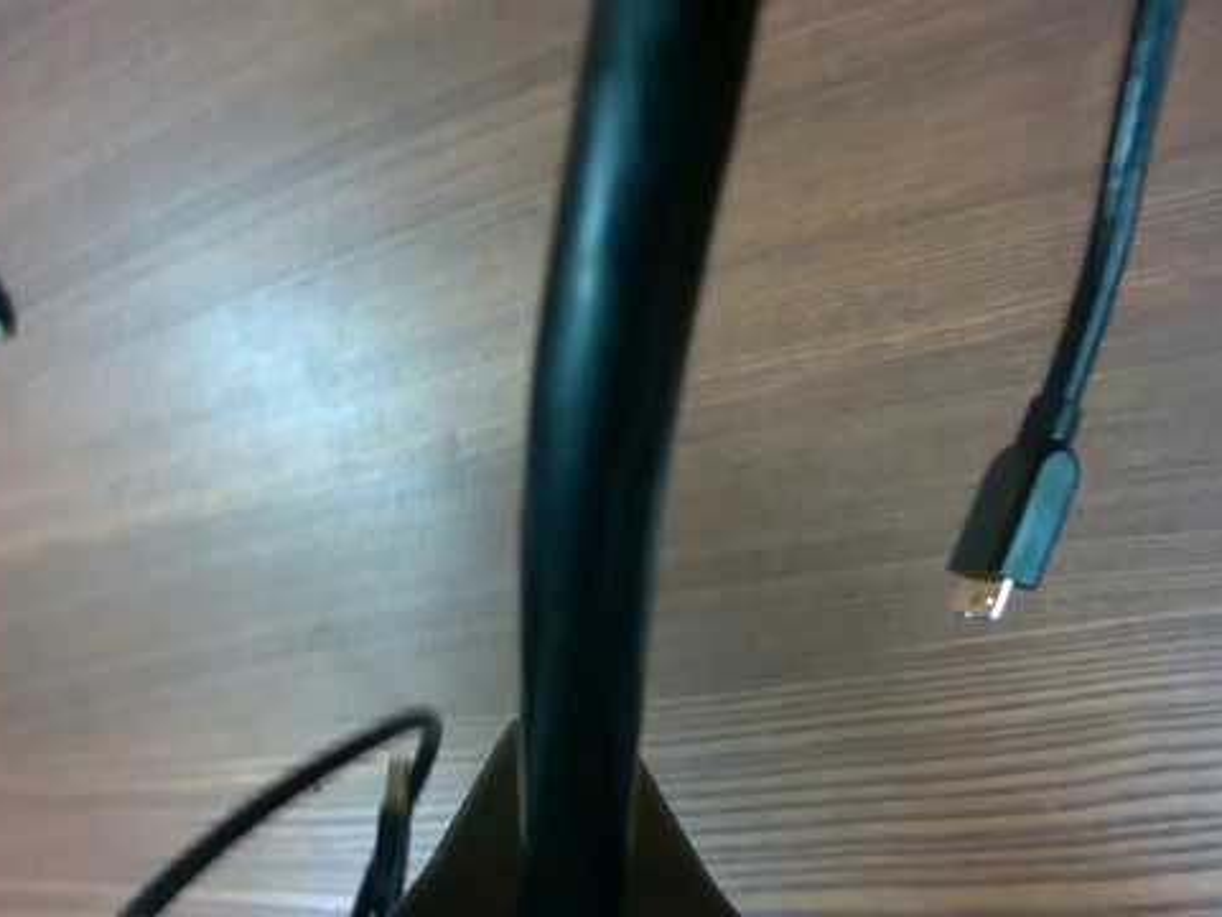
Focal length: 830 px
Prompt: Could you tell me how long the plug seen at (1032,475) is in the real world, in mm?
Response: ~79 millimetres

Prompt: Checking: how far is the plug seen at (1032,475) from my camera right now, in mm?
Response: ~325 millimetres

